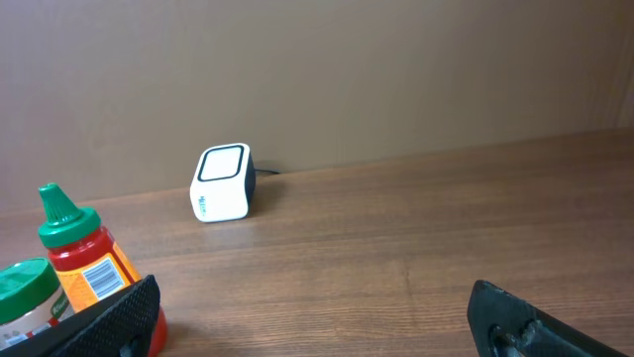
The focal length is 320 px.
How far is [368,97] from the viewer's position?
577 millimetres

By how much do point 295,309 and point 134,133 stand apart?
49.2 centimetres

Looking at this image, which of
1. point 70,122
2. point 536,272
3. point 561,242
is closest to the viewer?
point 536,272

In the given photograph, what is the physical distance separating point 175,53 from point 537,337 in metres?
0.613

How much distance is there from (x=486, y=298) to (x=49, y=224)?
29.5cm

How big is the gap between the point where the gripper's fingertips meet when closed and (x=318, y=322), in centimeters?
24.1

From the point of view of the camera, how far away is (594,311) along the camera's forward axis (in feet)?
0.900

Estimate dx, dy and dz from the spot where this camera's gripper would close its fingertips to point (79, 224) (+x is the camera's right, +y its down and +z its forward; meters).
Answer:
(-0.180, 0.001, 0.150)

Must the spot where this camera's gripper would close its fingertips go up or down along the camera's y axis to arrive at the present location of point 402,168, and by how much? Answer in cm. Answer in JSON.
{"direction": "up", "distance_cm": 5.2}

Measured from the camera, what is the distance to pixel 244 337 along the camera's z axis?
309mm

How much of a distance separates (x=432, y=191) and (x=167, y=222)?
43.5cm

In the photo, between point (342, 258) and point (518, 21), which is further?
point (518, 21)

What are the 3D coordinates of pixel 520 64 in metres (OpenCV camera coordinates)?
(0.354, -0.193, 0.545)

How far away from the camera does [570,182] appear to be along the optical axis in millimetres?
456

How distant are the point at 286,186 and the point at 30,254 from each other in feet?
1.429

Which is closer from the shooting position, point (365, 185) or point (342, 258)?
point (342, 258)

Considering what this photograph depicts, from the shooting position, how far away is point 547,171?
493mm

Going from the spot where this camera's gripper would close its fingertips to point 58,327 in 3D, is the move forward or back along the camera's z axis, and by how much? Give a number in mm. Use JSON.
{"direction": "back", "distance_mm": 30}

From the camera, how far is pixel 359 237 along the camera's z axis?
42.1 cm

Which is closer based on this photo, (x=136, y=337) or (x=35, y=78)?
(x=136, y=337)

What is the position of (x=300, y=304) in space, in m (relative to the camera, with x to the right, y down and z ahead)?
(-0.014, 0.133, 0.335)

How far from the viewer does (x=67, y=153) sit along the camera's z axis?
25.30 inches

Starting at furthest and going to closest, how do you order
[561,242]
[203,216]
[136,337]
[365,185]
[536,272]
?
1. [365,185]
2. [203,216]
3. [561,242]
4. [536,272]
5. [136,337]

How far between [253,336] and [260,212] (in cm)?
23.6

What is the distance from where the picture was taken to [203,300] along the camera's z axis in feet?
1.191

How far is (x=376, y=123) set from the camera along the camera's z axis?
0.600 m

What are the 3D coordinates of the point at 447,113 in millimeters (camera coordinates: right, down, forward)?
(245, -117, 587)
